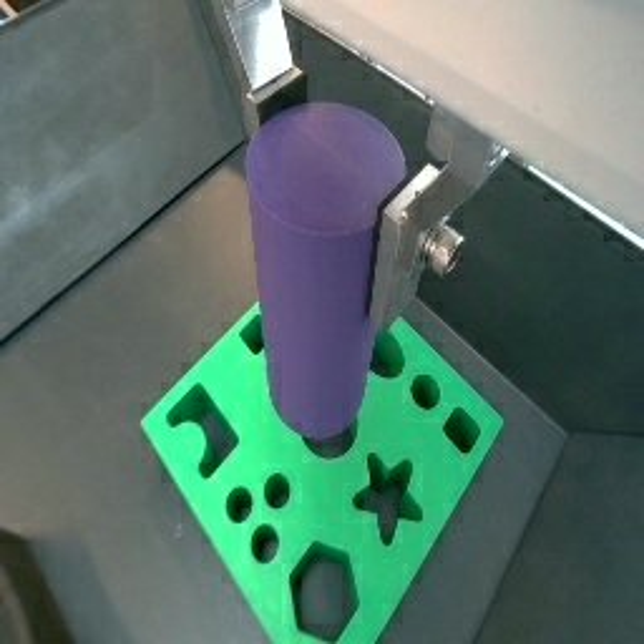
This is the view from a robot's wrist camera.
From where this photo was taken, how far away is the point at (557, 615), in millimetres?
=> 293 mm
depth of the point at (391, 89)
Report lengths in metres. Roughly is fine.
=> 0.39 m
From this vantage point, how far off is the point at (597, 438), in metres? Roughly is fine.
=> 0.36 m
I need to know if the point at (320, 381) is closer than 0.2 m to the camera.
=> yes
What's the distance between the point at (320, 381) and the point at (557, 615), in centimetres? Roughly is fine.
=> 27 cm
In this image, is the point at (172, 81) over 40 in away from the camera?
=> no
